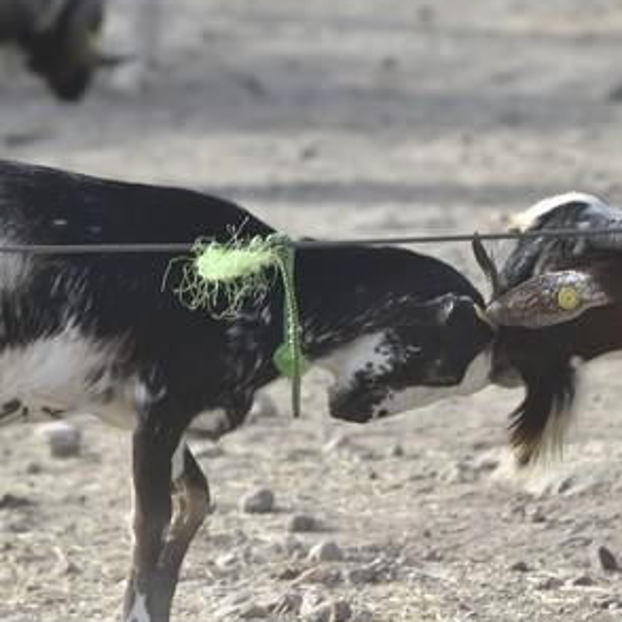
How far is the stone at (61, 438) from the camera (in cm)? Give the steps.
Endpoints: (41, 440), (83, 440)
Actual span ≈ 13.1 cm
Span in pixels = 83 − 41 = 42 px
Focal length ≈ 4820 px
Distance = focal length × actual span / span in pixels = 4820 × 13.1 / 42 = 1503.4 cm
